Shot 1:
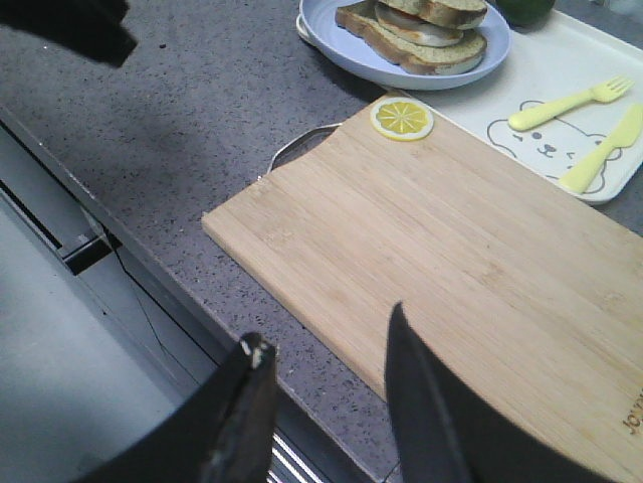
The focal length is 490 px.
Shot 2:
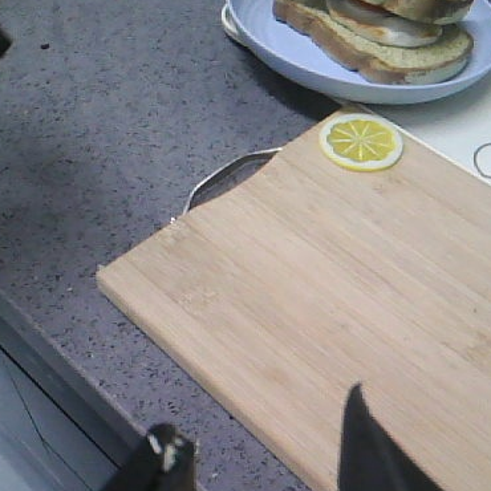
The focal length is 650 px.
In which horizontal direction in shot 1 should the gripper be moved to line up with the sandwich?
right

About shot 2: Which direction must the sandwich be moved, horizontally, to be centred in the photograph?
left

